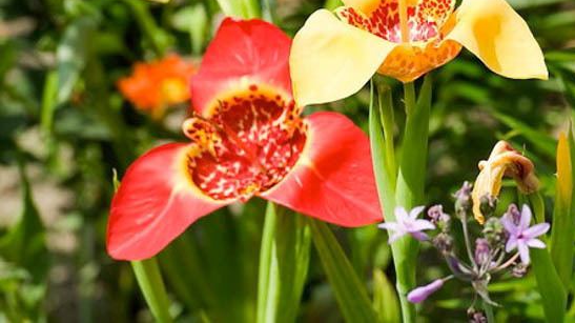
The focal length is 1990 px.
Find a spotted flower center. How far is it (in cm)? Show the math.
Position in the image: (245, 144)
Opposite edges: (193, 181), (296, 107)
Size in the image = sqrt((296 - 193)^2 + (181 - 107)^2) = 127 px
Real size ≈ 5.8 cm
Depth = focal length * real size / size in the image = 1990 * 5.8 / 127 = 90.9 cm
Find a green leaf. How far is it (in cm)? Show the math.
Position in the image: (565, 210)
Opposite edges: (565, 134), (566, 287)
Size in the image = sqrt((566 - 565)^2 + (287 - 134)^2) = 153 px
Real size ≈ 6.1 cm
Depth = focal length * real size / size in the image = 1990 * 6.1 / 153 = 79.3 cm
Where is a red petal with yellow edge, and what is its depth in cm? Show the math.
Position in the image: (155, 204)
Opposite edges: (117, 258), (190, 145)
Size in the image = sqrt((190 - 117)^2 + (258 - 145)^2) = 135 px
Real size ≈ 5.9 cm
Depth = focal length * real size / size in the image = 1990 * 5.9 / 135 = 87.0 cm
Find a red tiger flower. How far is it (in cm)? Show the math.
Position in the image: (244, 150)
Opposite edges: (111, 205), (341, 115)
Size in the image = sqrt((341 - 111)^2 + (205 - 115)^2) = 247 px
Real size ≈ 11.1 cm
Depth = focal length * real size / size in the image = 1990 * 11.1 / 247 = 89.4 cm
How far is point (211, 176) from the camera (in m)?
0.913
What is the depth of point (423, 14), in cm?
85.6
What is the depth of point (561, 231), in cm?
79.9
